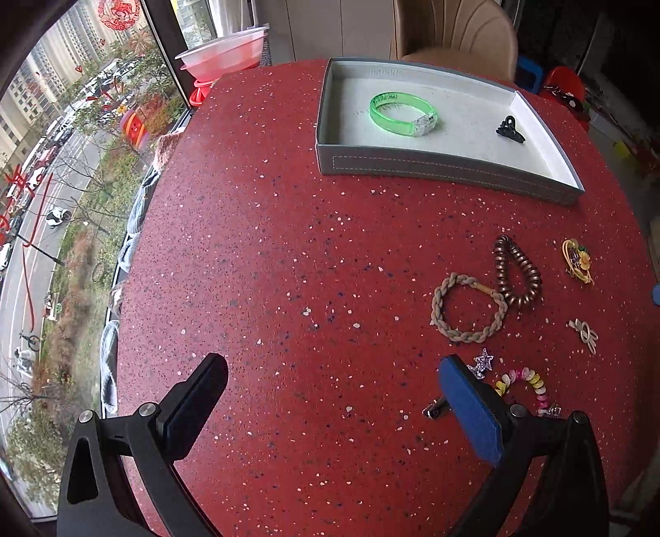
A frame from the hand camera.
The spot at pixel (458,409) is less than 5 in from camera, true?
Yes.
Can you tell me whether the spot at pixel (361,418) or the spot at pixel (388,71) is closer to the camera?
The spot at pixel (361,418).
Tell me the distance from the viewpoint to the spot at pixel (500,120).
9.4 in.
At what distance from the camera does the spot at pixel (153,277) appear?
7.2 in.
